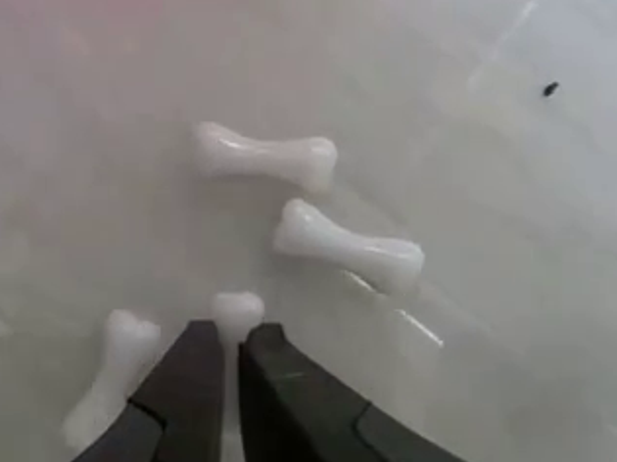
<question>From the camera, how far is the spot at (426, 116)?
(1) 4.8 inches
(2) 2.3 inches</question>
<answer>1</answer>
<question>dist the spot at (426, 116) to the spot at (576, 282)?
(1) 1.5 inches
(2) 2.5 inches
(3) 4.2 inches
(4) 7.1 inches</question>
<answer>1</answer>
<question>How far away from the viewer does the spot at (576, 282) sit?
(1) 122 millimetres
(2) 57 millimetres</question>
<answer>1</answer>
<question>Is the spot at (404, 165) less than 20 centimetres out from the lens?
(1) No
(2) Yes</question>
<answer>2</answer>
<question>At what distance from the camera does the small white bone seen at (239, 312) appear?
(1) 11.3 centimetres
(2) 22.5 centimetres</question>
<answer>1</answer>
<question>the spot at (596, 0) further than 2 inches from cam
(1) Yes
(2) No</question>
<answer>1</answer>
